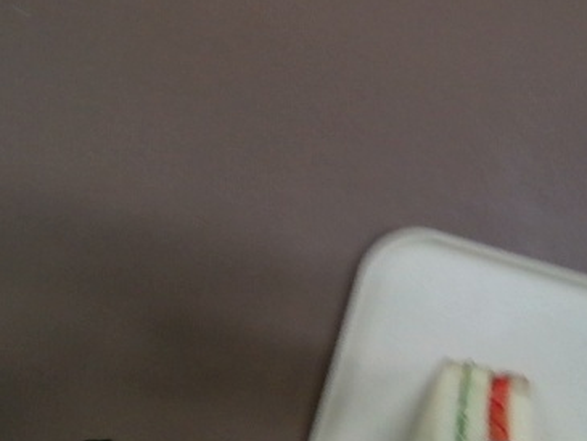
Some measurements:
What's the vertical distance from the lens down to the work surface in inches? 13.8 inches.
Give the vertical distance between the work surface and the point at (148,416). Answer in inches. 0.0 inches.
